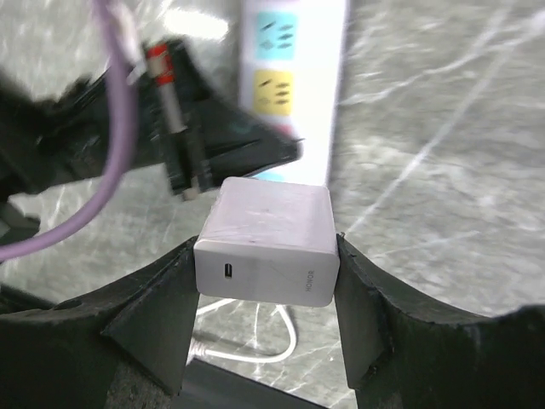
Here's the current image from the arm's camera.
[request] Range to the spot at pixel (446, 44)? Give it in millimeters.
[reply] 258 millimeters.
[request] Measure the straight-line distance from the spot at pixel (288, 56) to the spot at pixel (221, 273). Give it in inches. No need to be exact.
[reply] 8 inches.
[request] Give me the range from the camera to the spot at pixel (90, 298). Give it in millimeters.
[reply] 81 millimeters.
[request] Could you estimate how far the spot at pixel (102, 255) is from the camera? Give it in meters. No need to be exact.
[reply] 0.41 meters.
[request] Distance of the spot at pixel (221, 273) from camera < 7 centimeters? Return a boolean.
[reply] False
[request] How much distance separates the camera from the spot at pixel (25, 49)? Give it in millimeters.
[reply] 342 millimeters.
